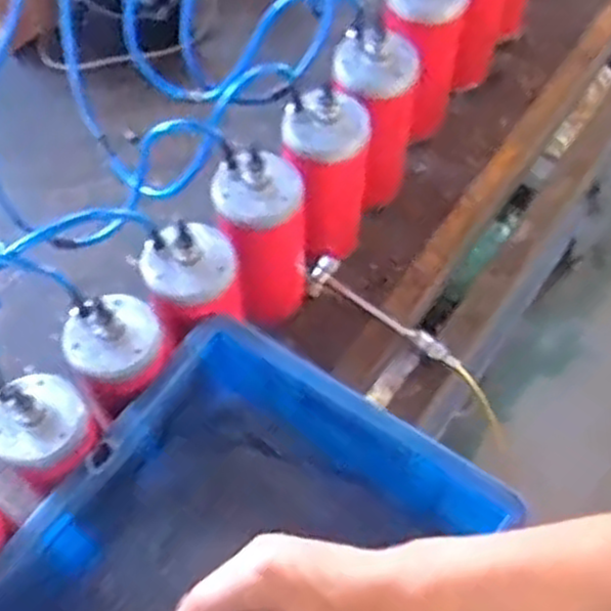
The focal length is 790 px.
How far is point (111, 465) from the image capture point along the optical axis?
58.6 cm

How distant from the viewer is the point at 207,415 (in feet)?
2.11

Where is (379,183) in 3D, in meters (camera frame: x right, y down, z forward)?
(0.075, -0.122, 0.852)

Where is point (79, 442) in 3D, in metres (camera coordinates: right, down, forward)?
(-0.169, 0.102, 0.577)

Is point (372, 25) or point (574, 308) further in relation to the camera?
point (574, 308)

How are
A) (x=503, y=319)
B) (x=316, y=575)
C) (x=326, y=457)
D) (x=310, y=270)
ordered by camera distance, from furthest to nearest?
(x=503, y=319) → (x=310, y=270) → (x=326, y=457) → (x=316, y=575)

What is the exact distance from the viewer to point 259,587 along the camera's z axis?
44.0cm

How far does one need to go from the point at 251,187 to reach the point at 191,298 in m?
0.11

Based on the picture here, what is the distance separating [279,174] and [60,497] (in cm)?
31.8

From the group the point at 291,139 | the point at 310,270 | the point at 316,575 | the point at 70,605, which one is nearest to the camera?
the point at 316,575

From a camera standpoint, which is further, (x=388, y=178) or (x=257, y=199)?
(x=388, y=178)

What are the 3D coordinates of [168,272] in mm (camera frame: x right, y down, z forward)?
(-109, -24, 637)

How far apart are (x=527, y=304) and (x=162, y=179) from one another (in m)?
1.03

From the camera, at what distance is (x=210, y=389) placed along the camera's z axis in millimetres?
638

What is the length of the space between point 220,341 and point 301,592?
23.7 centimetres

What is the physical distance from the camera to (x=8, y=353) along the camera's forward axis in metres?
0.78

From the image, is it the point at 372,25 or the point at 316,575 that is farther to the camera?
the point at 372,25

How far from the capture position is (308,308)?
79.6 cm

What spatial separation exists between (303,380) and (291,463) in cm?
7.6

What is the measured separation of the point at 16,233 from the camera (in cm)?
74.7

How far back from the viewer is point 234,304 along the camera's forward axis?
0.76m

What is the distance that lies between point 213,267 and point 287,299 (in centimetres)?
14.7

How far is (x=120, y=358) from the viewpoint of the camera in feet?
1.96
